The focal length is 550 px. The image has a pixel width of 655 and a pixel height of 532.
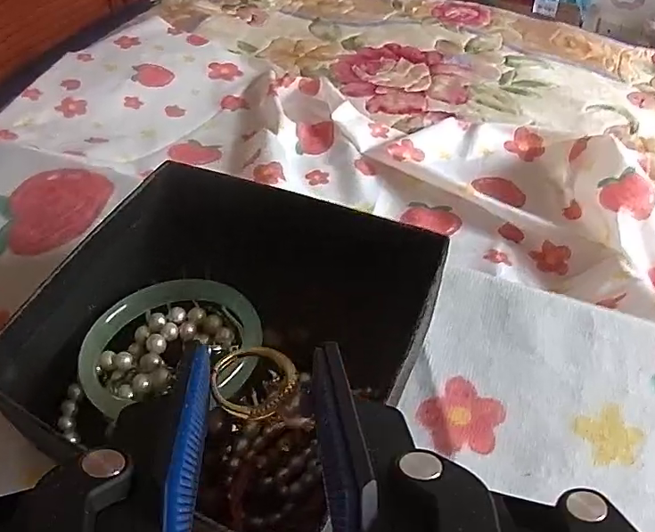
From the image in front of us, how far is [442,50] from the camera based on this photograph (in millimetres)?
1056

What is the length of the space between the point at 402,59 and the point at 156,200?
0.911 meters

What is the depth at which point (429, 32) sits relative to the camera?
1.102 meters

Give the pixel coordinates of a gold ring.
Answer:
[253, 382]

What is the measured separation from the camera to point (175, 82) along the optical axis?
0.902 m

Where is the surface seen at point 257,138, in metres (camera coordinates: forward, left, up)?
(0.784, 0.102, 0.186)

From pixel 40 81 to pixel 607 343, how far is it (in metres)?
0.897

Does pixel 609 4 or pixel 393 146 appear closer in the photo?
pixel 393 146

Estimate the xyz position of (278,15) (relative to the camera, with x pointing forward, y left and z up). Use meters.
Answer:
(1.154, 0.102, 0.568)

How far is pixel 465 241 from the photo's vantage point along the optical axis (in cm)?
65.4

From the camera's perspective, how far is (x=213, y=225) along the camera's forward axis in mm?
234

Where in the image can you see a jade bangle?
(118, 322)

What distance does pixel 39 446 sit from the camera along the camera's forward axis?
0.585ft

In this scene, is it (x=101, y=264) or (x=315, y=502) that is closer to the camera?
(x=315, y=502)

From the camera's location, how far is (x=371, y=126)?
81.8cm

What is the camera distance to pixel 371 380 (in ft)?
0.707

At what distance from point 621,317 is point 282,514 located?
0.598ft

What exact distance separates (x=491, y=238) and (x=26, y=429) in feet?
1.912

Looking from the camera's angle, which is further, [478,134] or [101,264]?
[478,134]
